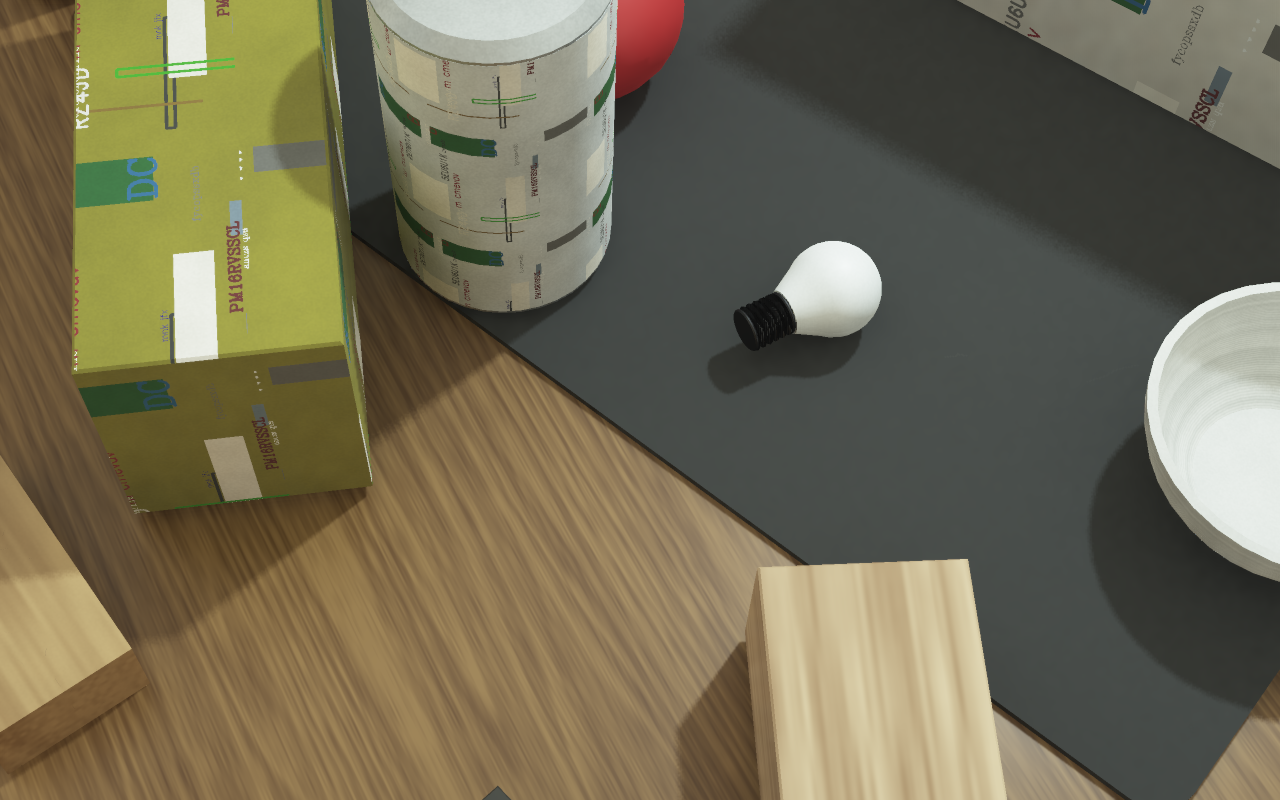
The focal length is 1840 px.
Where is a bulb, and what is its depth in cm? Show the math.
Position in the image: (815, 297)
Edges: (748, 303), (880, 281)
Span in pixels = sqrt((880 - 748)**2 + (303 - 281)**2) = 134 px
Physical span ~ 4.0 cm
Distance = focal length * physical span / span in pixels = 1840 * 4.0 / 134 = 54.9 cm
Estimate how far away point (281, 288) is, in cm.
47.4
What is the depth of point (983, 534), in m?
0.531
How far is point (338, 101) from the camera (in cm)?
59.2
